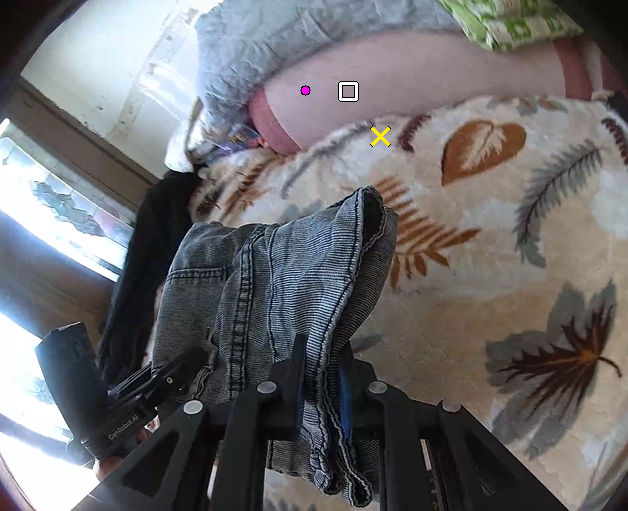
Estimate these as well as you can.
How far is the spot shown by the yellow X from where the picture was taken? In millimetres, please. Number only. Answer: 334
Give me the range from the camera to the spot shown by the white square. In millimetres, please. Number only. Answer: 348
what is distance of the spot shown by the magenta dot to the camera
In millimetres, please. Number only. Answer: 372
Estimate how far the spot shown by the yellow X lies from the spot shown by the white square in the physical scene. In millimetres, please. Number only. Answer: 127
